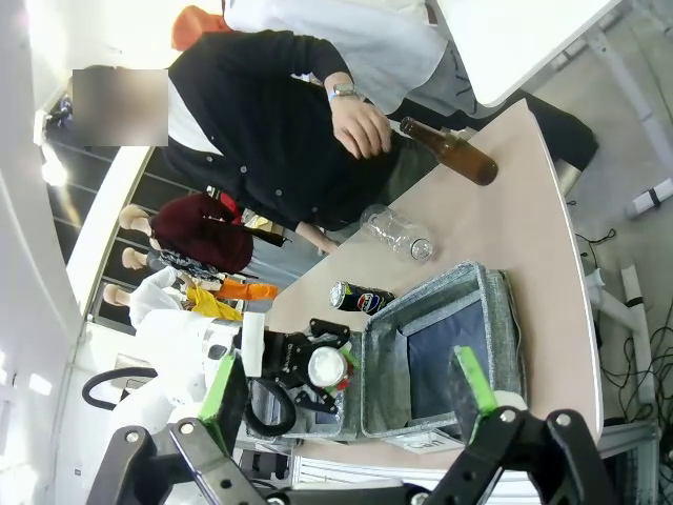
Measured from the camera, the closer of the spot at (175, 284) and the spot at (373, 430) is the spot at (373, 430).
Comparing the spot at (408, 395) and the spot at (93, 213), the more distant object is the spot at (93, 213).
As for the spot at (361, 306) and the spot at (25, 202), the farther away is the spot at (25, 202).
